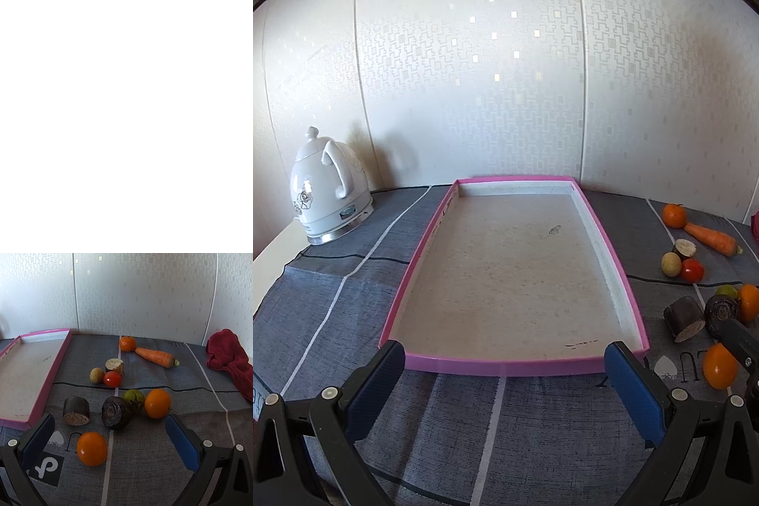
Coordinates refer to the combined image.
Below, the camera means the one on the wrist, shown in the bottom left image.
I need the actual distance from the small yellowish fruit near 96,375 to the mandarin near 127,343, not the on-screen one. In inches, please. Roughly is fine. Roughly 5 inches in a straight line.
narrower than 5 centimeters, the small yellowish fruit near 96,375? yes
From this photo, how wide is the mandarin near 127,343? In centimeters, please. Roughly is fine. Close to 4 centimeters.
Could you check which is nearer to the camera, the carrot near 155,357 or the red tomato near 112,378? The red tomato is nearer the lens.
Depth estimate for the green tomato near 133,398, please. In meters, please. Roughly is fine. It's 0.17 meters away.
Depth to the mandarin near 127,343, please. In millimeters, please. About 291 millimeters.
